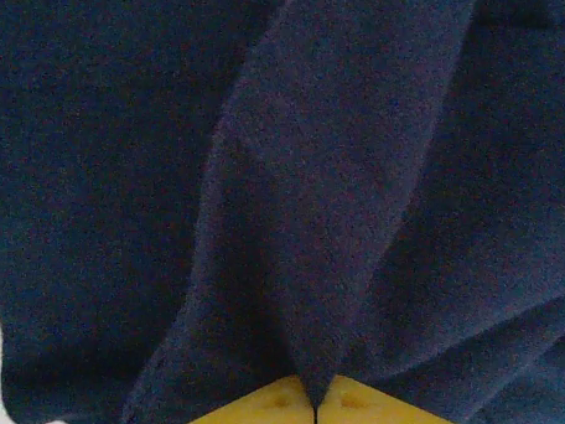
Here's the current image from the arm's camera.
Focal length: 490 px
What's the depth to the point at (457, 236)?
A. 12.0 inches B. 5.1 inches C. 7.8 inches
B
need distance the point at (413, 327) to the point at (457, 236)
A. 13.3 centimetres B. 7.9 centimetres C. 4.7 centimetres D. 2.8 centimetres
D
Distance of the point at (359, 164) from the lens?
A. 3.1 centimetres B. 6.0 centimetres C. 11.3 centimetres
C
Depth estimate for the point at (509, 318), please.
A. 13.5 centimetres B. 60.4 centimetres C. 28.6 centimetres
A
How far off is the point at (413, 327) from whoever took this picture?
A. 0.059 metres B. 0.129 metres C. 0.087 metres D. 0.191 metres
B
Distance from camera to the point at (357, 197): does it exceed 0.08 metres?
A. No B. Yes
B
